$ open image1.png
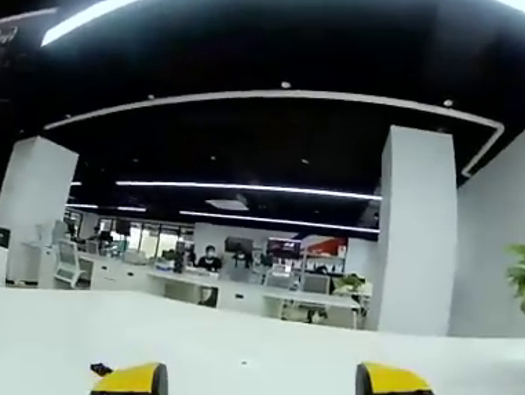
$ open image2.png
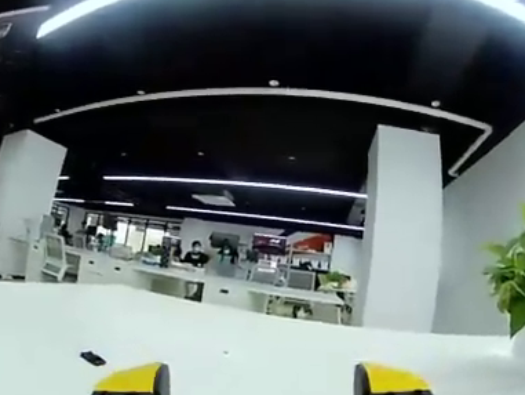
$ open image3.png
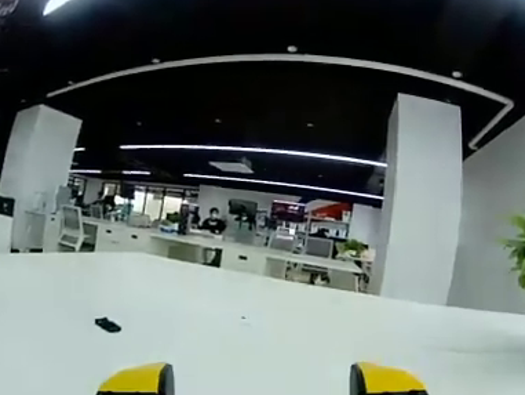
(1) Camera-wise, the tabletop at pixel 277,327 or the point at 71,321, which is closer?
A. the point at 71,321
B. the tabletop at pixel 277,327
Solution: A
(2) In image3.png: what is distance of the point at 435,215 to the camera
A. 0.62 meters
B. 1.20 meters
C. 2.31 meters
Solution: C
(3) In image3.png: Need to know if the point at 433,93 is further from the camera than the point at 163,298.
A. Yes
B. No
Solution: A
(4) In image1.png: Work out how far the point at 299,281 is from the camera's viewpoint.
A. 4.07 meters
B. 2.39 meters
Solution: A
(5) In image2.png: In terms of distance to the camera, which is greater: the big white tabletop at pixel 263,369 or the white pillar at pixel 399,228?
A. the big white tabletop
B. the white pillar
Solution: B
